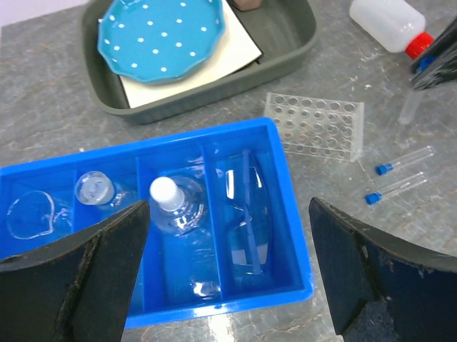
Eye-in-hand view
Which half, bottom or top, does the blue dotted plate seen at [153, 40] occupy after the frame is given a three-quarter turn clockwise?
Bottom
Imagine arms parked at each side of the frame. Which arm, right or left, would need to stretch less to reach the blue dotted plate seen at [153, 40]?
Left
